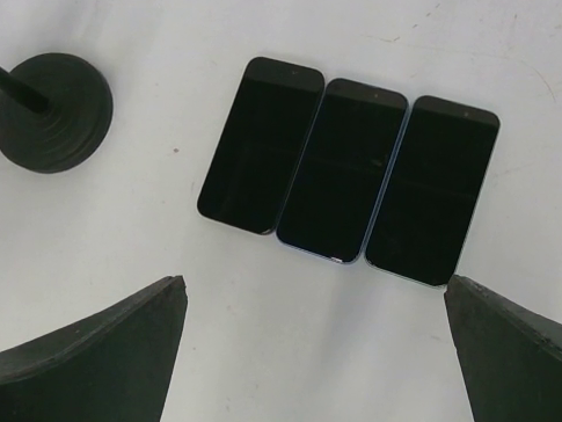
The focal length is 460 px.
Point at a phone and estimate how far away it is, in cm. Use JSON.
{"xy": [278, 97], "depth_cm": 38.5}
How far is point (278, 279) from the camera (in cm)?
36.6
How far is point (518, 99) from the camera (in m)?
0.37
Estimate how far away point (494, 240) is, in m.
0.35
